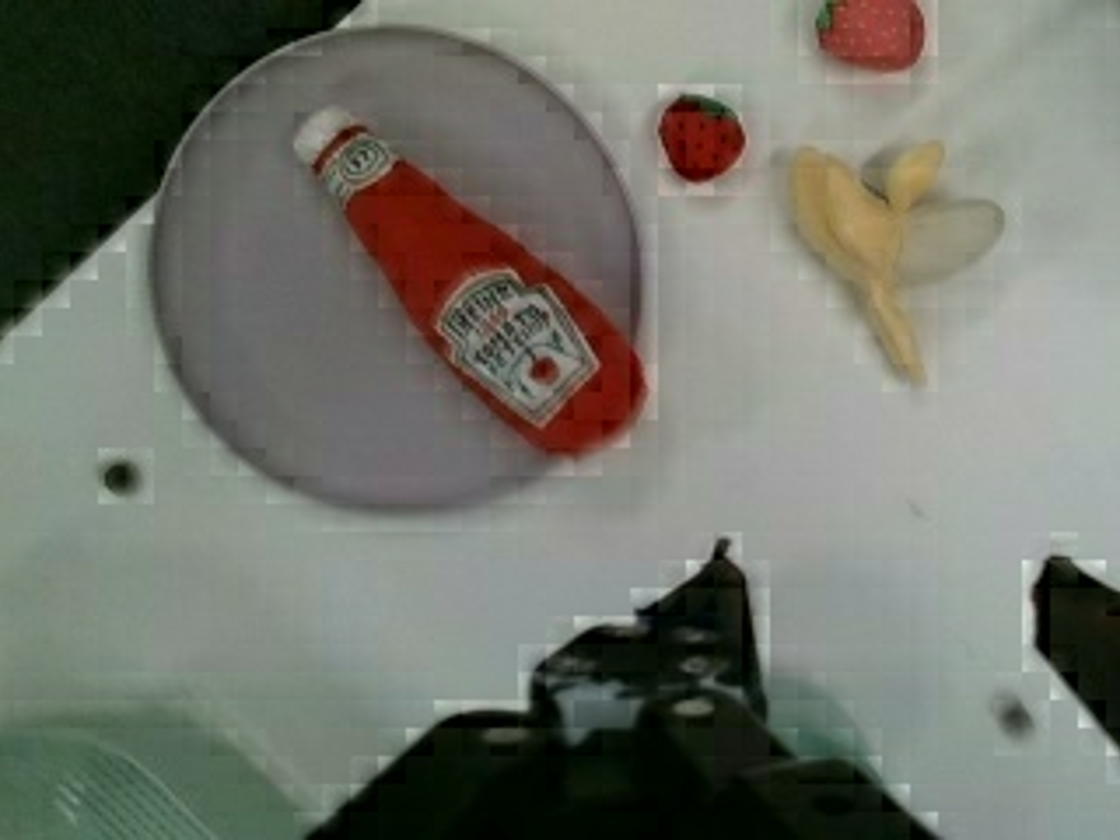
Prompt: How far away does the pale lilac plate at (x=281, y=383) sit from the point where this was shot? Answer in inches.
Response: The pale lilac plate at (x=281, y=383) sits about 20.6 inches away.

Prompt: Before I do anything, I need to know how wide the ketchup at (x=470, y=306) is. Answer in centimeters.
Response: Just about 5.6 centimeters.

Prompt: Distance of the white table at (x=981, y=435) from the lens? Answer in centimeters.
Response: About 55.8 centimeters.

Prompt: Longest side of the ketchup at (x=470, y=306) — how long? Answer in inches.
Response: Roughly 8.0 inches.

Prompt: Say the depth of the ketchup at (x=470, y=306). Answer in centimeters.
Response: Roughly 48.6 centimeters.

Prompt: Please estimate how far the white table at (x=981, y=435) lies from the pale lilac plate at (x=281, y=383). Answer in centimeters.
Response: About 35.1 centimeters apart.

